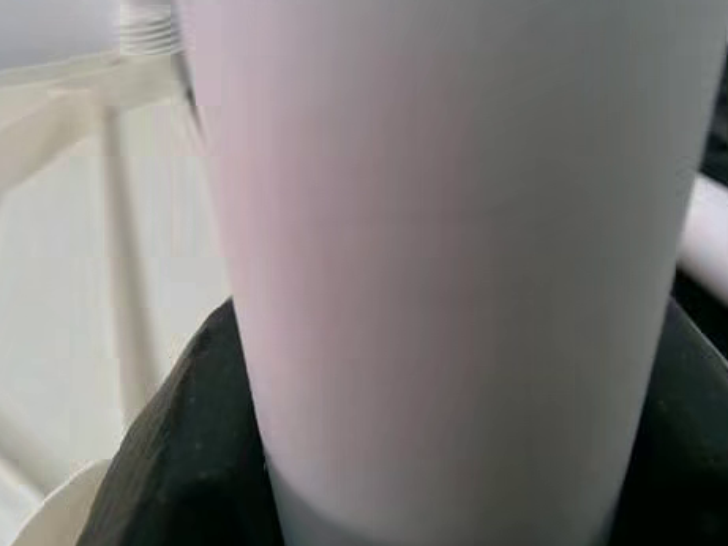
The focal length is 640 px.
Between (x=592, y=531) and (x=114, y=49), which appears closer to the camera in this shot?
(x=592, y=531)

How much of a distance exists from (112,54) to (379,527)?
0.460m

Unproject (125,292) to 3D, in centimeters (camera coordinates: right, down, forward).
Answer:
(-9.2, 0.7, 24.5)

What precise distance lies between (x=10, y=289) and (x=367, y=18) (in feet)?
0.820

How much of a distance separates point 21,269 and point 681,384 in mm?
262

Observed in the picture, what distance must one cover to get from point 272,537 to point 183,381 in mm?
17

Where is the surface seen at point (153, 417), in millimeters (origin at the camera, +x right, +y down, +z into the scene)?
(-21, 14, 64)

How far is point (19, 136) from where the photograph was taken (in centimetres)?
37.2

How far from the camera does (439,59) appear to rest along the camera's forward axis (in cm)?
4.3

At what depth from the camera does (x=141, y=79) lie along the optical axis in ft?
1.416

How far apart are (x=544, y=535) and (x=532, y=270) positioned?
0.079ft

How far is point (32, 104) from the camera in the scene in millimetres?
402

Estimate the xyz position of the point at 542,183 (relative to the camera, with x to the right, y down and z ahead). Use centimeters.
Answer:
(1.4, -0.7, 4.8)

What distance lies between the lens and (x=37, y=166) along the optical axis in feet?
1.121

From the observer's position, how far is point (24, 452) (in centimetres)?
18.5

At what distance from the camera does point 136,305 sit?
0.239 meters

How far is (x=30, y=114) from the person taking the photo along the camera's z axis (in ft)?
1.280

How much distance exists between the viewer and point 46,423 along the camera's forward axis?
7.59 inches

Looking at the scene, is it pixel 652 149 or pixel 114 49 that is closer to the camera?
pixel 652 149

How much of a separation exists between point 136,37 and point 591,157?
0.455 m

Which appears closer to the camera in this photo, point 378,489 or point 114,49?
point 378,489
